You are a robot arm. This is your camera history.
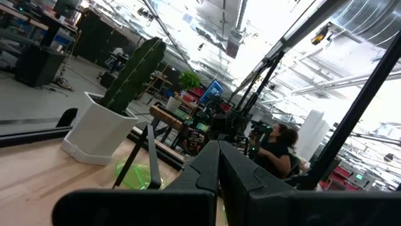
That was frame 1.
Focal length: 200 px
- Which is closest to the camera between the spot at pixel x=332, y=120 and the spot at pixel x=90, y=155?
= spot at pixel x=90, y=155
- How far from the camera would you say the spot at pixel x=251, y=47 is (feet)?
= 13.7
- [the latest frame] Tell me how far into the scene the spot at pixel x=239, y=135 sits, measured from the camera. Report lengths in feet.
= 2.1
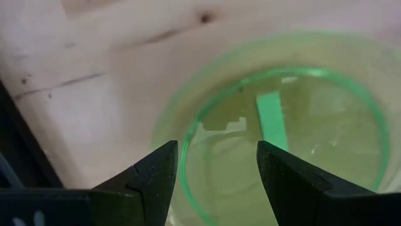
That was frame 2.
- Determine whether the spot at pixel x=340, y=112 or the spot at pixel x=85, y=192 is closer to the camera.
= spot at pixel x=85, y=192
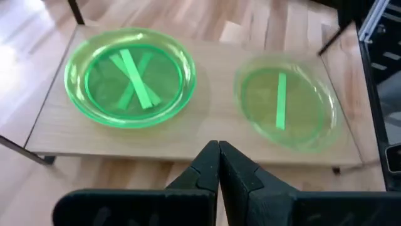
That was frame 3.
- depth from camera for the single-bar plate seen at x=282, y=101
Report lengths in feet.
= 1.0
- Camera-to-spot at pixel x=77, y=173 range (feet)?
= 0.8
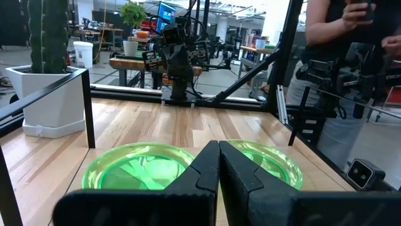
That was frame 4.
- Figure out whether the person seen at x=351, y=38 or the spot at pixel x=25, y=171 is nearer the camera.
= spot at pixel x=25, y=171
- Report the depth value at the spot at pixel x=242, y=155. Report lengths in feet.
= 0.3
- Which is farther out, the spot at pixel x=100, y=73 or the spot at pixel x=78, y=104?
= spot at pixel x=100, y=73
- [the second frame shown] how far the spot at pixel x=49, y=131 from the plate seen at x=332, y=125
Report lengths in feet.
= 0.5
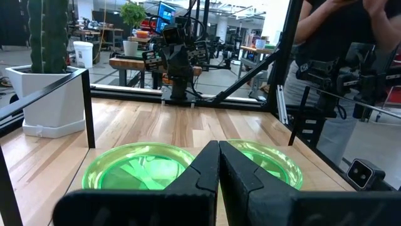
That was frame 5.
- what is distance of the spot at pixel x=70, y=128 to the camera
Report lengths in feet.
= 1.5
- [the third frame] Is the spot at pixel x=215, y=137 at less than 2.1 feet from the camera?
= yes
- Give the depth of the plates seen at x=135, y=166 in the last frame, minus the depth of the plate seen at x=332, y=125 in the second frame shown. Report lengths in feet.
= 0.7
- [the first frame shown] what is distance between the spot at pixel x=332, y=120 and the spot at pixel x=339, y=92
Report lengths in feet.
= 1.8
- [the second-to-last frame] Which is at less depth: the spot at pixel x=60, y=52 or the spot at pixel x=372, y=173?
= spot at pixel x=372, y=173
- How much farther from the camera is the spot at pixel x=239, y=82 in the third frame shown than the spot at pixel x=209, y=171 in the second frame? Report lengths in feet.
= 0.6
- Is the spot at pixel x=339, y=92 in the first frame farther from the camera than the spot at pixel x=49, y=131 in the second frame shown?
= yes
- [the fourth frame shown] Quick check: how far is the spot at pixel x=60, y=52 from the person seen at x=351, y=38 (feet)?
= 3.1
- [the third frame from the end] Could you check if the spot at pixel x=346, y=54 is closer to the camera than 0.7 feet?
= no
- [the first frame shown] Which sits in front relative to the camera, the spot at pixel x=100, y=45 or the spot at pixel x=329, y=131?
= spot at pixel x=329, y=131
